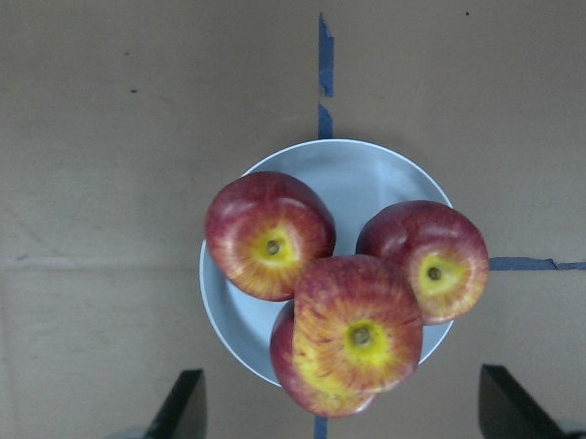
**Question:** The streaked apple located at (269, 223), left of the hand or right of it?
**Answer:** left

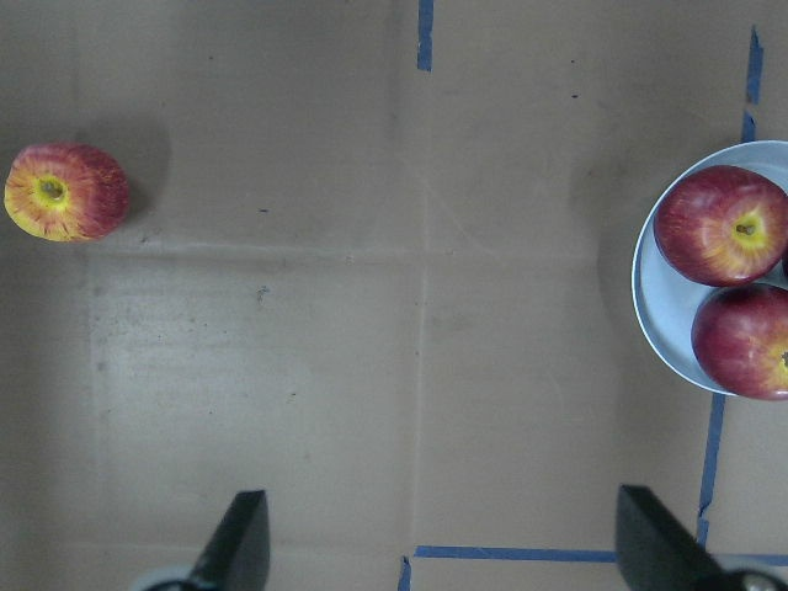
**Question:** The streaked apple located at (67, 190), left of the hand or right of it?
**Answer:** left

